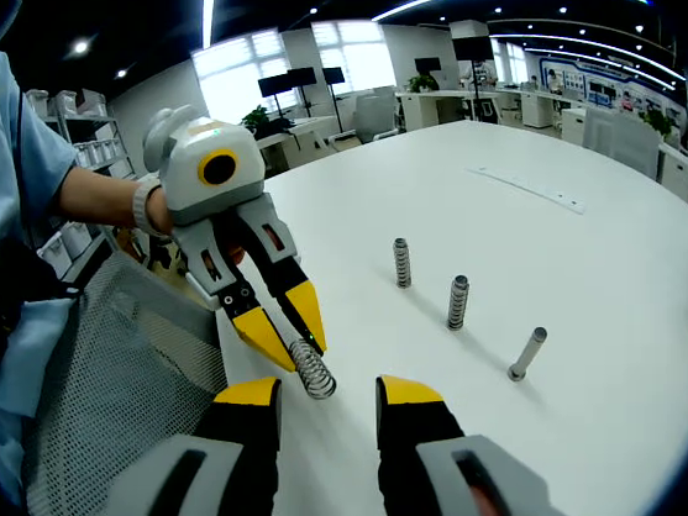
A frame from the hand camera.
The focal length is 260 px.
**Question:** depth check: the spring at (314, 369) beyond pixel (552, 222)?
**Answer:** No

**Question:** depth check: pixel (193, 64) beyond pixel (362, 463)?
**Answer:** Yes

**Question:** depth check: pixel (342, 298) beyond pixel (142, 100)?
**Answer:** No

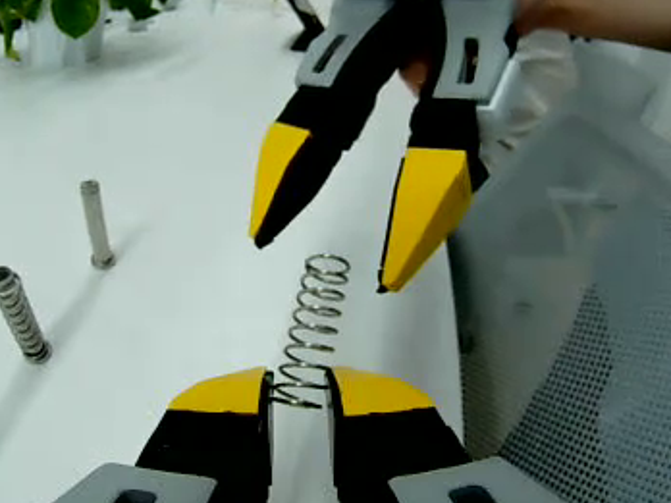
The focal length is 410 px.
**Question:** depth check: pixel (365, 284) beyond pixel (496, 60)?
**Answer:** Yes

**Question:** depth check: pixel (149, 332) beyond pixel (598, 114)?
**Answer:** No

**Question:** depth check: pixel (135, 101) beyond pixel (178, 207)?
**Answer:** Yes

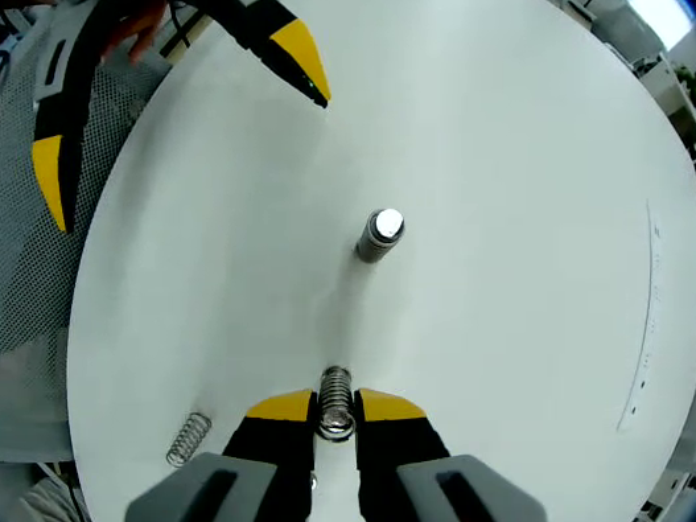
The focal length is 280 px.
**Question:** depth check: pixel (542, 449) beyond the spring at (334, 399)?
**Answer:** Yes

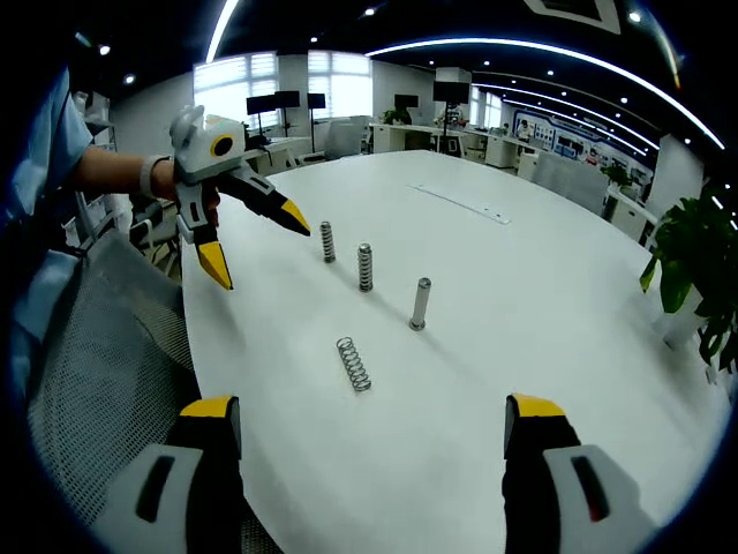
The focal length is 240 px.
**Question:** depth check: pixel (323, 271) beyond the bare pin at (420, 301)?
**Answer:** Yes

